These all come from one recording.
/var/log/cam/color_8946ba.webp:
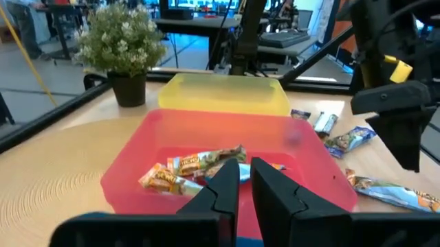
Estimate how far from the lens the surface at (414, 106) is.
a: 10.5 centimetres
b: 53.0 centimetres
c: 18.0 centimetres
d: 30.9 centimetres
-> c
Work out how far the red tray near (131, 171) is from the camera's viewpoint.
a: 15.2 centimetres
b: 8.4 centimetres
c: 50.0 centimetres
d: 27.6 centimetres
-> d
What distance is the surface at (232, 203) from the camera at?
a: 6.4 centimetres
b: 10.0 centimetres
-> a
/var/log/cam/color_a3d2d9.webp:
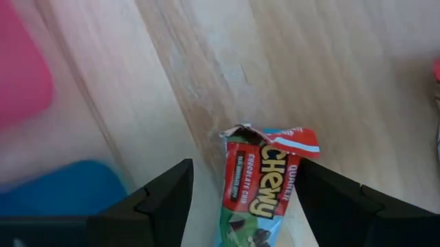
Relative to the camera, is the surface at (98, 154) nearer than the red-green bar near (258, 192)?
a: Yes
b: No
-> b
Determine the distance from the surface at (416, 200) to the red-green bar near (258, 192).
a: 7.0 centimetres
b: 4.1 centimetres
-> a
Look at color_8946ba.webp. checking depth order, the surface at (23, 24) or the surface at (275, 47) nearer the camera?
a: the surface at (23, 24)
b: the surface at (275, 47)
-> b
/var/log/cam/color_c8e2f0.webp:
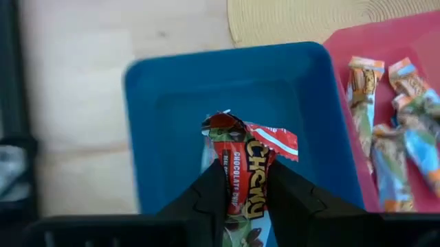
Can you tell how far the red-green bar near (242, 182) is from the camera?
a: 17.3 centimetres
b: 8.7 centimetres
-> b
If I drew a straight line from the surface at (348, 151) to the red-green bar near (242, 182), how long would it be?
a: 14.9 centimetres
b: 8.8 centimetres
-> a
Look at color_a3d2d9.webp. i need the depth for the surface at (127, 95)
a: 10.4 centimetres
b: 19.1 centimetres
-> a
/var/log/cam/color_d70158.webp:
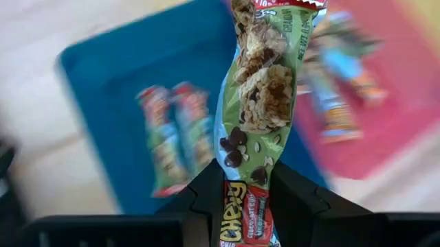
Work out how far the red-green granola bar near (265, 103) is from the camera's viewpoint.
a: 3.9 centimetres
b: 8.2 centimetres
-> b
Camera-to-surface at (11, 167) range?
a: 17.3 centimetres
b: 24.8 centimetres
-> b
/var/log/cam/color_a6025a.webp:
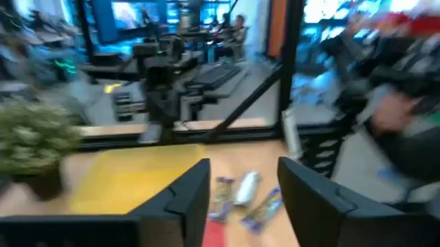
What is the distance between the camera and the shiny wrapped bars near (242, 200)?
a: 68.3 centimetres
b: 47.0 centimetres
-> b
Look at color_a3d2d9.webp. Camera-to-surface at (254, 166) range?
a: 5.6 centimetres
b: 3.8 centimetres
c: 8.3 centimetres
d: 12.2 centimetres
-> c
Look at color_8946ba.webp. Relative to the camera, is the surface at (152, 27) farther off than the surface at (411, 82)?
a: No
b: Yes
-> b
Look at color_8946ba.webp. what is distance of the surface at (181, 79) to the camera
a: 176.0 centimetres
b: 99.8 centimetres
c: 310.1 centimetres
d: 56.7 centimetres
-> d
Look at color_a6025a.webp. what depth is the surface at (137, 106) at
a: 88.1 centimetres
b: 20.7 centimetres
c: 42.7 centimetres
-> c
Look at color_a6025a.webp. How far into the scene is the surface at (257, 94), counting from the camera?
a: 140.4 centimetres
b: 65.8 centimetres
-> b
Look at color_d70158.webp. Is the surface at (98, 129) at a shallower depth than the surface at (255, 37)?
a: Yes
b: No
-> b
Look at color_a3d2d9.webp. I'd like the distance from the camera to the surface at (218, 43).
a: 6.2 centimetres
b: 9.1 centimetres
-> b
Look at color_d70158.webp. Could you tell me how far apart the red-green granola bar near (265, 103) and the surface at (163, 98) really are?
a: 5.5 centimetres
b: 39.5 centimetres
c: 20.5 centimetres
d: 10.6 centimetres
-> c
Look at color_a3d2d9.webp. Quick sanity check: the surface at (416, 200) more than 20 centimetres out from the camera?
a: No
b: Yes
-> a
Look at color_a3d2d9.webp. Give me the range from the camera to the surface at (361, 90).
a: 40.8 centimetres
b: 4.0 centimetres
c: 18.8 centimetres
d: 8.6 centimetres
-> d
